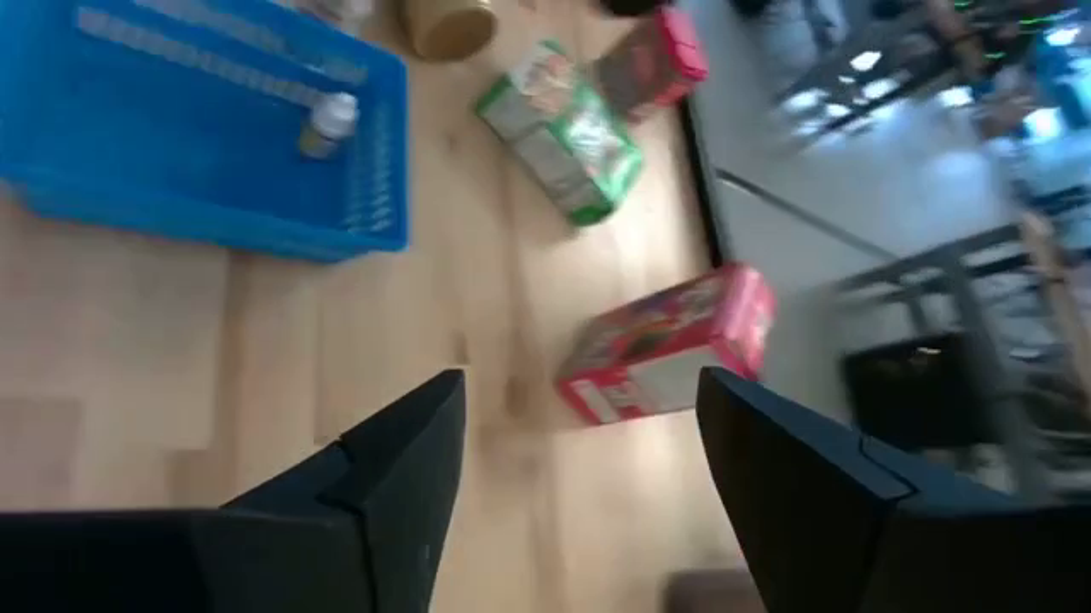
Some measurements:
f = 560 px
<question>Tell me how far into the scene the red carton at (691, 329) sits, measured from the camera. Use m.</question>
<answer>0.305 m</answer>
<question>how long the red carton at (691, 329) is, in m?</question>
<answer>0.139 m</answer>
